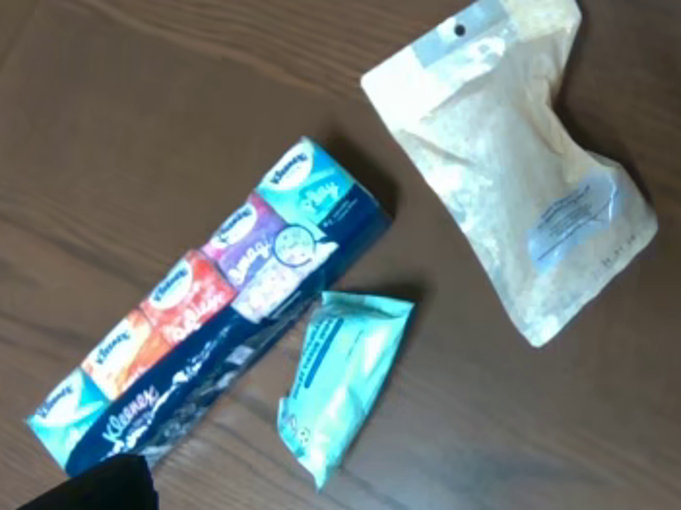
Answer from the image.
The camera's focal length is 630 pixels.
- Considering only horizontal position, should the beige pouch be moved right or left to be centred in the frame?
= left
- Is the teal packet currently to the right of your hand?
= No
- In this gripper-camera shot, is the colourful tissue pack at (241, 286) positioned more than 0.6 m from the fingertips, measured point to point?
= No
- Toward the teal packet, does the beige pouch need to move up or down in the image?
= down
